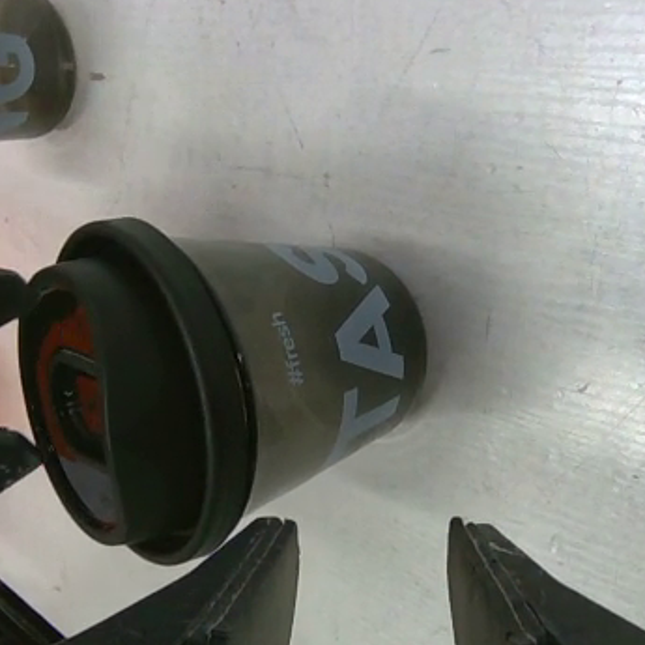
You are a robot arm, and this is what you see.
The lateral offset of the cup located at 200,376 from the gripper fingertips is 3.4 cm left.
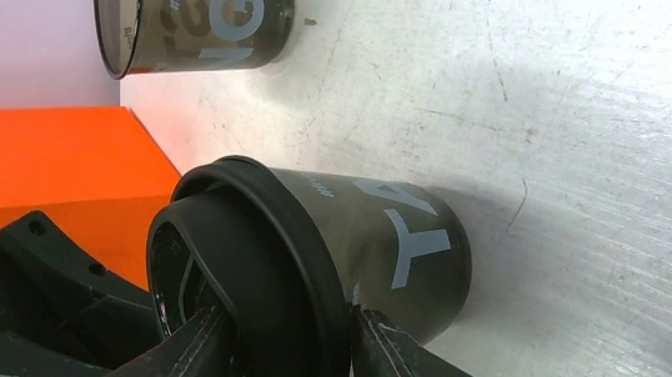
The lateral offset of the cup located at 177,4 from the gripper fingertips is 5.2 cm left.
